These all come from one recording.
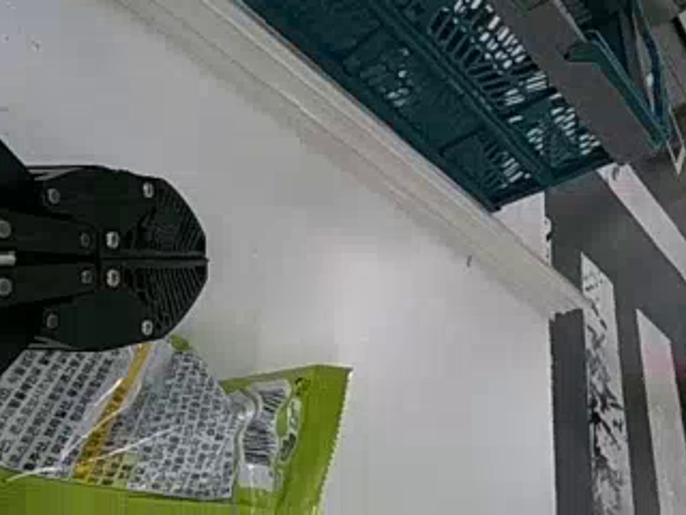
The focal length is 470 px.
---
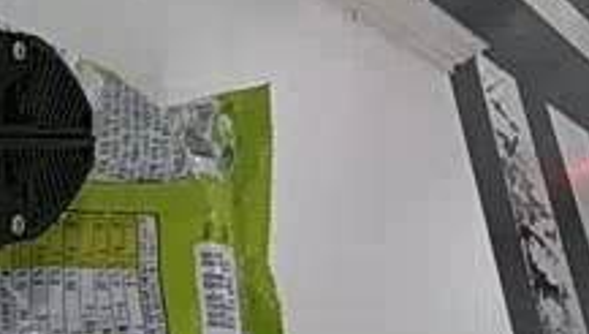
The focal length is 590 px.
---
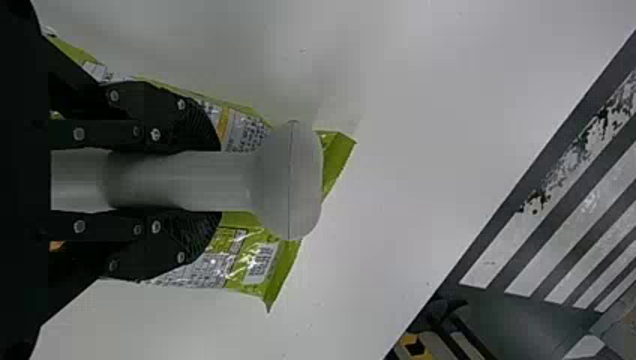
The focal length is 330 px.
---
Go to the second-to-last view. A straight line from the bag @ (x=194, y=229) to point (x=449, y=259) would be 11.1 inches long.
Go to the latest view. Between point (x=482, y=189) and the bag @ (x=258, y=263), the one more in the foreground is the bag @ (x=258, y=263).
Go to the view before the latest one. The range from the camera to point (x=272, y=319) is 8.9 inches.
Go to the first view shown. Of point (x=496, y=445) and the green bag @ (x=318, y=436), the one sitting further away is point (x=496, y=445).
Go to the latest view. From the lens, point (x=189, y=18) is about 7.9 inches away.
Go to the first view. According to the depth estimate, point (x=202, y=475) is 6.7 inches from the camera.
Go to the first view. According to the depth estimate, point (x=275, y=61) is 11.1 inches from the camera.
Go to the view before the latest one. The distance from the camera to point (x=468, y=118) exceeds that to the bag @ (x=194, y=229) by 87.4 inches.
